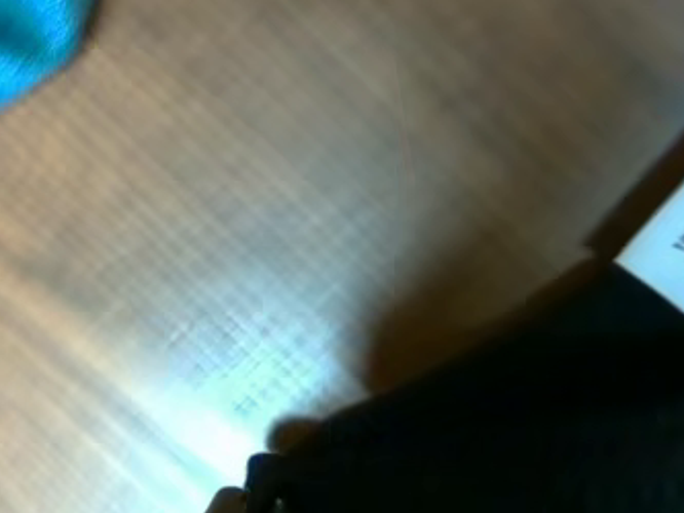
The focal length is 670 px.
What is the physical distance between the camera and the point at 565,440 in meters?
0.105

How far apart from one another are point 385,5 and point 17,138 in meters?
0.072

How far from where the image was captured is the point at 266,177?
11.2cm

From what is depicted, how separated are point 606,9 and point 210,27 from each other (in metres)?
0.058

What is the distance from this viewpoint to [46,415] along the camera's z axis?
137mm

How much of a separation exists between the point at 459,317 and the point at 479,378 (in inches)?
0.41

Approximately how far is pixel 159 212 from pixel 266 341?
0.030 metres

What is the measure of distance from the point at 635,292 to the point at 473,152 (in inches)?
1.19

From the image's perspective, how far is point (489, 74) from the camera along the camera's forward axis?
0.101 metres

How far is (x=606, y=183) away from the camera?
10.0 cm

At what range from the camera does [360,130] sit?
0.107 m

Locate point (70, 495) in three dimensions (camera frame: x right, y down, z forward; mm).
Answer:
(-60, 53, 140)

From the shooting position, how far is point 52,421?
0.136 m

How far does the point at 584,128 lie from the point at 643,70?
1.0 cm

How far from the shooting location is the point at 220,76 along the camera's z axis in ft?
0.360

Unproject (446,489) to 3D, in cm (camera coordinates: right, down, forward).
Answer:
(1.7, 3.9, 11.2)

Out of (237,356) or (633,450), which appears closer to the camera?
(633,450)

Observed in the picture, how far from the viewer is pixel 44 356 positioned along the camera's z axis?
133 millimetres

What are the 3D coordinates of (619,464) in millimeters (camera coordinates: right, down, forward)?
(41, 31, 102)

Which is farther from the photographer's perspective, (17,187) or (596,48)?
(17,187)
